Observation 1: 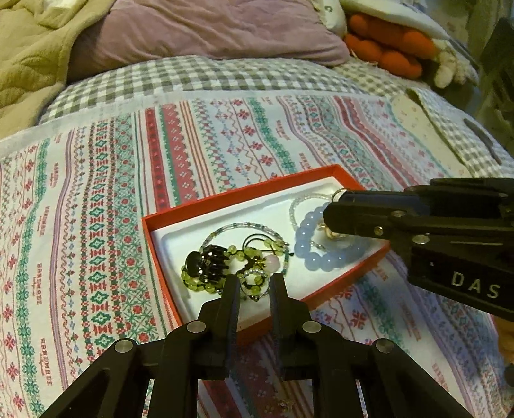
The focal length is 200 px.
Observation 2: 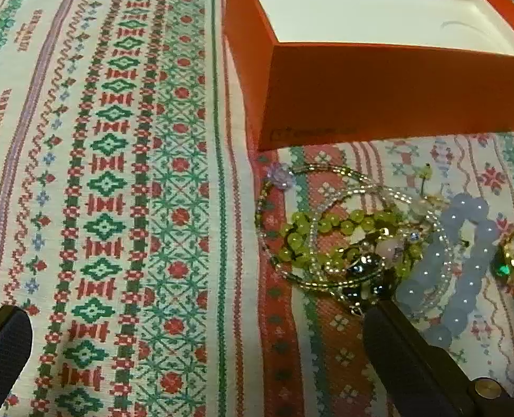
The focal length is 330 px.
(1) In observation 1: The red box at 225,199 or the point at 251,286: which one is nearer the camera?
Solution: the point at 251,286
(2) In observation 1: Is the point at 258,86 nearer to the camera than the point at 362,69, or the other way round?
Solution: the point at 258,86
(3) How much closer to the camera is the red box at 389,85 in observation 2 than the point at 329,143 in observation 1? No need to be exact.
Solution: 5 inches
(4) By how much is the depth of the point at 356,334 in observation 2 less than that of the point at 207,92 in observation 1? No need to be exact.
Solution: 7 inches
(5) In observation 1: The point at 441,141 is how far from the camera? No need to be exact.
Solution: 14 inches
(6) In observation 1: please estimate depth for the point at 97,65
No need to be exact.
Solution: 15 inches
